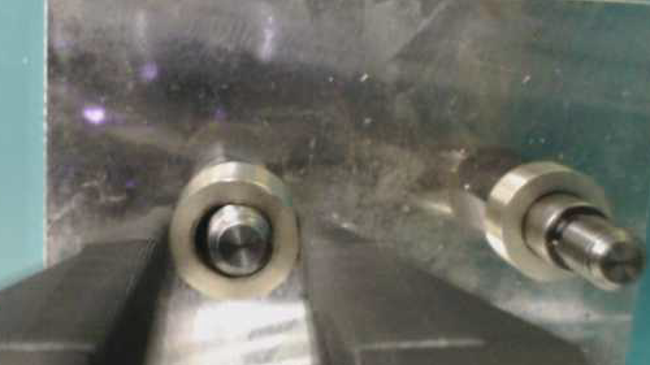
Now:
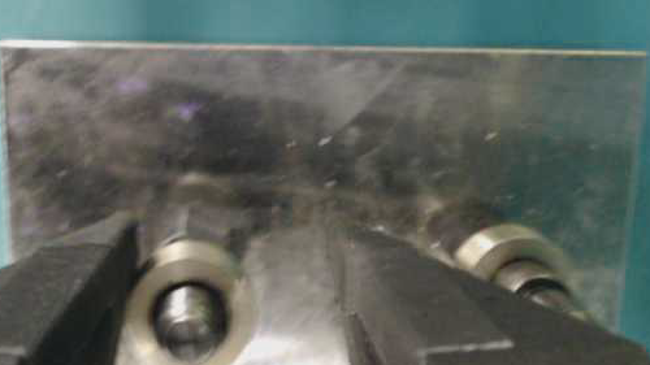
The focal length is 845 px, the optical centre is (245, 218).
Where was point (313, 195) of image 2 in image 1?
[351, 131]
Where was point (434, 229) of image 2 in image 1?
[465, 171]
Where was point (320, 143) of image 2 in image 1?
[359, 80]
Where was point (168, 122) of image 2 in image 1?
[210, 53]
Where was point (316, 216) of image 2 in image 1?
[352, 152]
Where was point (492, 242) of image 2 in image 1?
[524, 178]
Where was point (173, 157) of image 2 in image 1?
[213, 88]
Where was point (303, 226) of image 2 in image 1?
[339, 162]
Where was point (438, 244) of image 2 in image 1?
[469, 186]
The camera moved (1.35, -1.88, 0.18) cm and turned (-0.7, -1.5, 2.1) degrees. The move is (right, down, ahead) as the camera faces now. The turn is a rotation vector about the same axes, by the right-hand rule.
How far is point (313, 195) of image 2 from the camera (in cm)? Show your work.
Same point in image 1: (351, 131)
Lens distortion: small
Without the rotation = (351, 131) rotated by (0.7, 1.5, -2.1) degrees = (370, 116)
Parallax in y = 116 - 195 = -79 px
Pixels from centre = 116 - 218 = -102 px
Depth = (focal length * move down - pixels from centre * move ahead) / parallax = (845 * (-1.88) - (-102) * 0.18) / (-79) = (-1588.6 - (-18.36)) / (-79) = -1570.24 / (-79) = 19.9 cm
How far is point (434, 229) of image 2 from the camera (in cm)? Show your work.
Same point in image 1: (465, 171)
Lens distortion: small
Without the rotation = (465, 171) rotated by (0.7, 1.5, -2.1) degrees = (487, 152)
Parallax in y = 152 - 229 = -77 px
Pixels from centre = 152 - 218 = -66 px
Depth = (focal length * move down - pixels from centre * move ahead) / parallax = (845 * (-1.88) - (-66) * 0.18) / (-77) = (-1588.6 - (-11.88)) / (-77) = -1576.72 / (-77) = 20.5 cm
